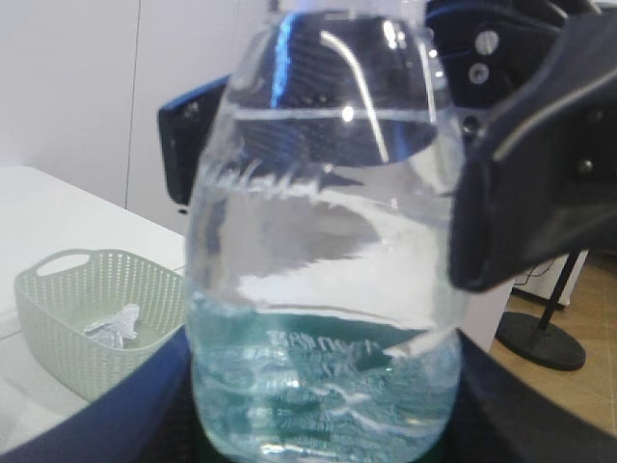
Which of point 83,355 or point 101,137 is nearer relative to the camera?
point 83,355

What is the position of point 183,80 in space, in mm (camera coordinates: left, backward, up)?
(362, -1380, 391)

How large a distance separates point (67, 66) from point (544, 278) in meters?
2.44

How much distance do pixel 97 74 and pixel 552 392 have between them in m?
1.94

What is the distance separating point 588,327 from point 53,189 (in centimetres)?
254.4

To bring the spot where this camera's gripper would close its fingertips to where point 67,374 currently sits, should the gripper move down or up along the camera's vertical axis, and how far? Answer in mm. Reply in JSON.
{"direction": "down", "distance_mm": 132}

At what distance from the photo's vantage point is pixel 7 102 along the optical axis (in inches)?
40.03

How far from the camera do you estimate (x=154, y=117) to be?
52.78 inches

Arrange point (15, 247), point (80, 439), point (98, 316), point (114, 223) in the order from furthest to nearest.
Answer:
point (114, 223) > point (15, 247) > point (98, 316) > point (80, 439)

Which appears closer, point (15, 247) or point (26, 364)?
point (26, 364)

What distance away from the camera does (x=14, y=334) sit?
0.57 meters

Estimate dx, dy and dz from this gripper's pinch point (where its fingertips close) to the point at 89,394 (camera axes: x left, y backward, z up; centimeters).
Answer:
(22.5, -36.5, -14.9)

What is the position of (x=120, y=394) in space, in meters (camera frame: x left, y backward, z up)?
(0.032, -0.080, -0.030)

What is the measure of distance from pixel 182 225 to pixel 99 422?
1551 millimetres

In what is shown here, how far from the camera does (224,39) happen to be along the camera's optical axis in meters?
1.46

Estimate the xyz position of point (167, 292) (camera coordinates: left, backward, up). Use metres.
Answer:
(0.180, -0.605, -0.098)

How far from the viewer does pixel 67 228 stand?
0.85 m

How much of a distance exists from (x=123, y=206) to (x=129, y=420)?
137.8 cm

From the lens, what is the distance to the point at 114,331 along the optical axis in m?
0.55

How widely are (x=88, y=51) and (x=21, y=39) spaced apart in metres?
0.15

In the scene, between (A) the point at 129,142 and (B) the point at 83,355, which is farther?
(A) the point at 129,142

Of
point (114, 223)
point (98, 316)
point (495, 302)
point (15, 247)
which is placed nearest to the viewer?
point (98, 316)

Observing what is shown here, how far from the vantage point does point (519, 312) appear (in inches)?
96.64

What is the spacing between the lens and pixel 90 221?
897mm

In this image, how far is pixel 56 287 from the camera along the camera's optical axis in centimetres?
57.5

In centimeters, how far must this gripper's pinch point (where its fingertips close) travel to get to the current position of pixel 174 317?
51.9

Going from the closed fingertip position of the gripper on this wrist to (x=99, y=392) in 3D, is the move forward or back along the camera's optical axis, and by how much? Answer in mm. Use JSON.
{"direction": "forward", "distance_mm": 353}
